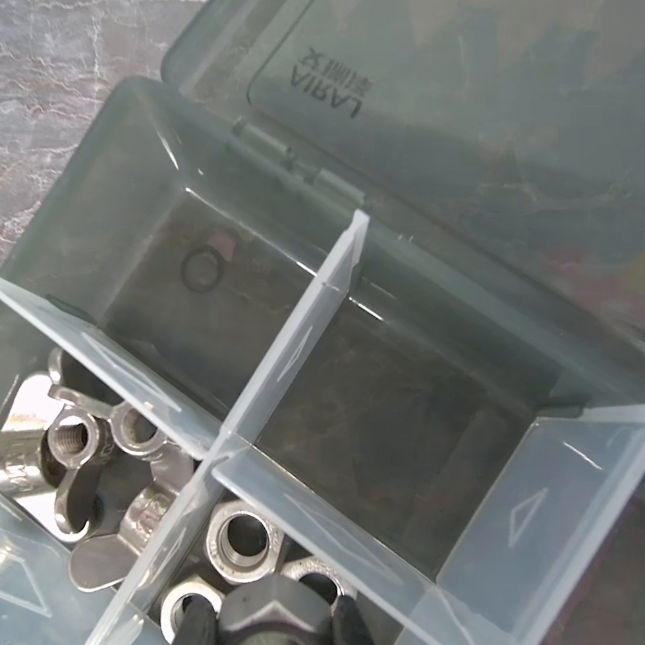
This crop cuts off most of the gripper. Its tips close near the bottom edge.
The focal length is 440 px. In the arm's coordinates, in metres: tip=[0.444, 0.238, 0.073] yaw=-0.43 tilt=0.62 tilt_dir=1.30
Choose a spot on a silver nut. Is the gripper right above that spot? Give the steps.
Silver nut: at (242, 539)
Spot straight below the gripper: (269, 631)
Gap right in the image ≈ -0.015 m
Gap up in the image ≈ 0.008 m
Image right, in the arm's axes = (cos(yaw), sin(yaw)) = (cos(-0.43), sin(-0.43)) = (0.909, -0.417)
Image up, in the arm's axes = (-sin(yaw), cos(yaw)) = (0.417, 0.909)
Move = gap right × image right + gap up × image up = -0.015 × (0.909, -0.417) + 0.008 × (0.417, 0.909) = (-0.010, 0.014) m
Target = tip + move = (0.444, 0.238) + (-0.010, 0.014) = (0.434, 0.252) m
Distance to move = √((-0.010)² + 0.014²) = 0.017 m
Lined up (within 0.02 m)? 0.017 < 0.02, so yes
